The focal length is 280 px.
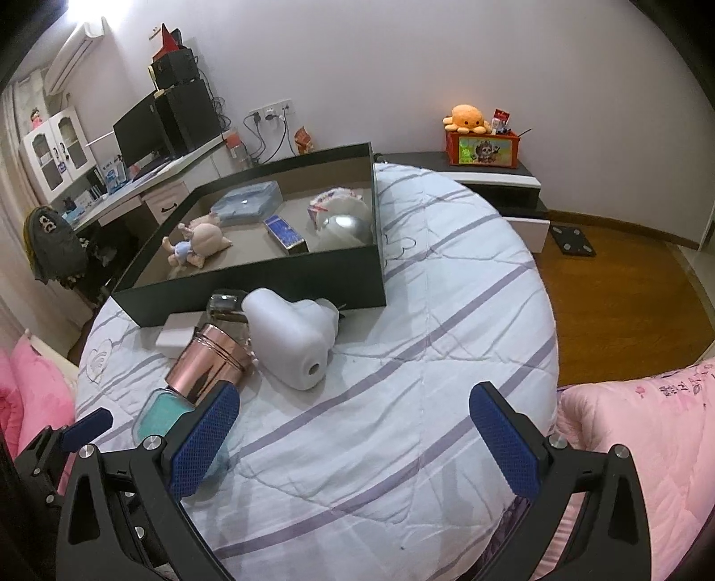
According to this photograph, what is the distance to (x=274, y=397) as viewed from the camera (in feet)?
0.551

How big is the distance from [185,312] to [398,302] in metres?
0.187

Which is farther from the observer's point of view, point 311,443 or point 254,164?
point 254,164

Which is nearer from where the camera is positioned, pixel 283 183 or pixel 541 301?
pixel 541 301

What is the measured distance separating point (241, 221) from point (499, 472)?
37.5cm

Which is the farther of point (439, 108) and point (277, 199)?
point (439, 108)

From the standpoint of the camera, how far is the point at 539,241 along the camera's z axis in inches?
39.99

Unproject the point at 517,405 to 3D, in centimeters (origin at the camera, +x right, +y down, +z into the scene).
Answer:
(9.7, 5.8, 13.3)

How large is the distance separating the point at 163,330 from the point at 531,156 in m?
1.639

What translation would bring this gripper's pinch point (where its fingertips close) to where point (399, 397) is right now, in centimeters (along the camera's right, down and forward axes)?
(2.6, 1.7, 2.4)

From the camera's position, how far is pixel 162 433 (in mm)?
131

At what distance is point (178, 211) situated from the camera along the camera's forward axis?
32.2 cm

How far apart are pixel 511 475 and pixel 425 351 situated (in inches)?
4.22

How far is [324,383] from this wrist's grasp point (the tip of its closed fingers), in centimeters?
4.5

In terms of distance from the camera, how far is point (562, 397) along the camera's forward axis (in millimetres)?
310

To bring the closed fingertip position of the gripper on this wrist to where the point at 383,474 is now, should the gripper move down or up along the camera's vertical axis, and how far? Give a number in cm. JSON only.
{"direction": "down", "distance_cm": 5.2}

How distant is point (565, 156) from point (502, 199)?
2.143 ft

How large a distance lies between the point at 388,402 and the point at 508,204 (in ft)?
3.806

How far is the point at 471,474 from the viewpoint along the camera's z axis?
0.376 ft

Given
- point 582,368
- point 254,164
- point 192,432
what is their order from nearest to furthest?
1. point 192,432
2. point 582,368
3. point 254,164

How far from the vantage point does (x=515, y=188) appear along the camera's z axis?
36.30 inches

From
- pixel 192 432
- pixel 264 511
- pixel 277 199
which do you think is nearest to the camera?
pixel 192 432

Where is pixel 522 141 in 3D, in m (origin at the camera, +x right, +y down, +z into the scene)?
(0.875, -0.848, 1.031)

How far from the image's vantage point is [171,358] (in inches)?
8.09

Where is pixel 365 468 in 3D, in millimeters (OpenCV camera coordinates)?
(7, 86, 129)

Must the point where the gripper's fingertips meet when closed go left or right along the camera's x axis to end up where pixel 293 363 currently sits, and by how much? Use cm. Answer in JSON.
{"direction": "left", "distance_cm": 3.3}

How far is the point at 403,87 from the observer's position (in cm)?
96.9
